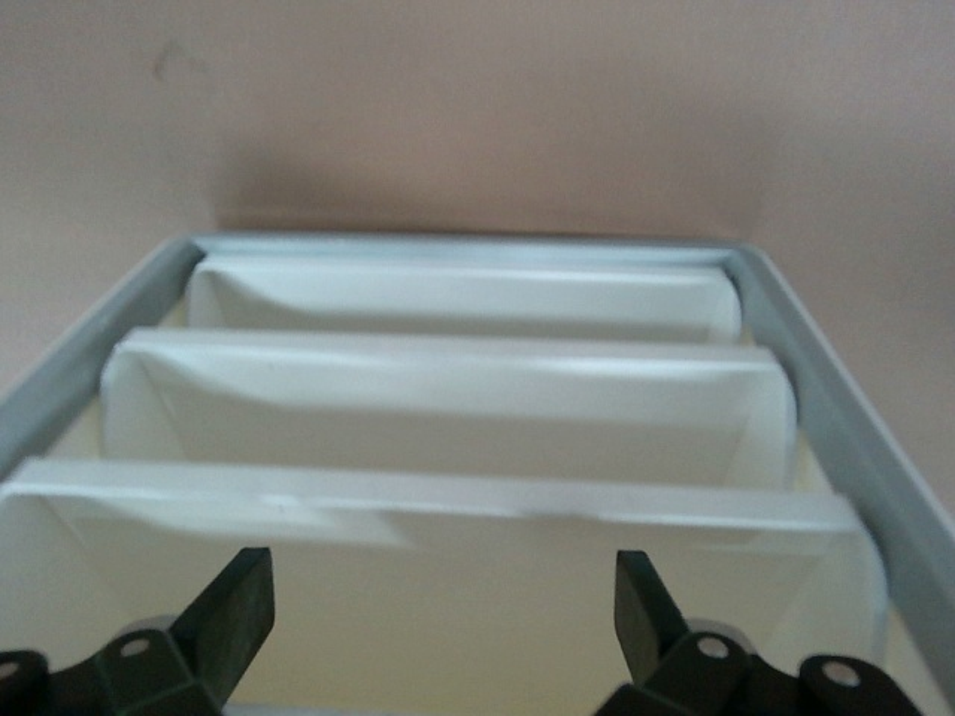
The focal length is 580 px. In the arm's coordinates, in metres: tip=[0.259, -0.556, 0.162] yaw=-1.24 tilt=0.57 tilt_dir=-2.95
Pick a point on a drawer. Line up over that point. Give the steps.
Drawer: at (433, 500)
Where the gripper would land: (452, 537)
Offset right in the picture ≈ -0.004 m
Offset up in the picture ≈ 0.018 m
Picture right, in the arm's axes = (cos(yaw), sin(yaw)) = (cos(-1.24), sin(-1.24)) = (0.325, -0.946)
Picture up, in the arm's axes = (-sin(yaw), cos(yaw)) = (0.946, 0.325)
Move = offset right · picture right + offset up · picture up = -0.004 · (0.325, -0.946) + 0.018 · (0.946, 0.325) = (0.016, 0.010) m
Target = tip + move = (0.259, -0.556) + (0.016, 0.010) = (0.275, -0.546) m
Length of the move = √(0.016² + 0.010²) = 0.019 m
Lined up before moving (within 0.02 m)? 0.019 < 0.02, so yes
